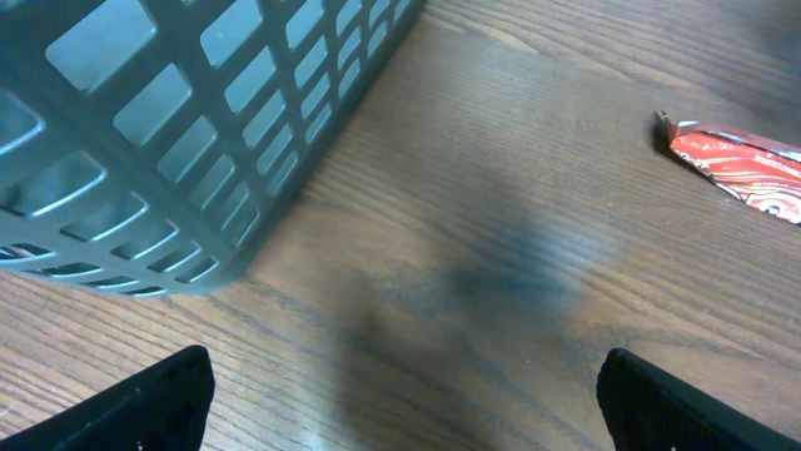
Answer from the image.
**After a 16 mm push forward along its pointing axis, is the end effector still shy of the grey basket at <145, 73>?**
Yes

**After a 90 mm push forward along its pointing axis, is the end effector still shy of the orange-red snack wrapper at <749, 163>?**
Yes

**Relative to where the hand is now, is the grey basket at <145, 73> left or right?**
Left, no doubt.

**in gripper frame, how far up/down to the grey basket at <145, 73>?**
The gripper should go 62 mm up.

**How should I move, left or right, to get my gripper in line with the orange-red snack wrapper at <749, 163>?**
For the orange-red snack wrapper at <749, 163>, it's right.

